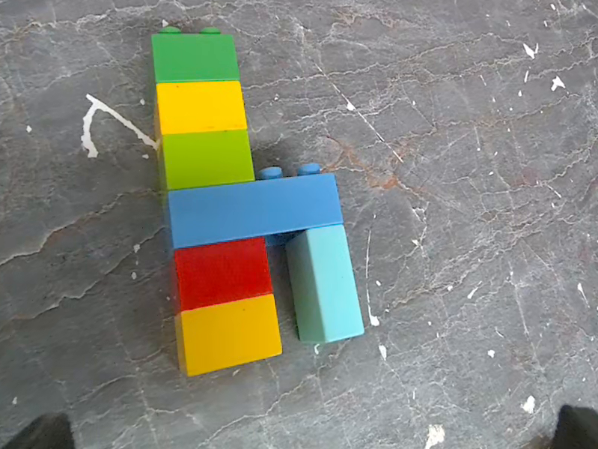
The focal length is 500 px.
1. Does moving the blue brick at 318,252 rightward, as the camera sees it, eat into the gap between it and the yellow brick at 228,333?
no
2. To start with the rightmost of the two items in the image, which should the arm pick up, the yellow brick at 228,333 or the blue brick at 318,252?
the blue brick
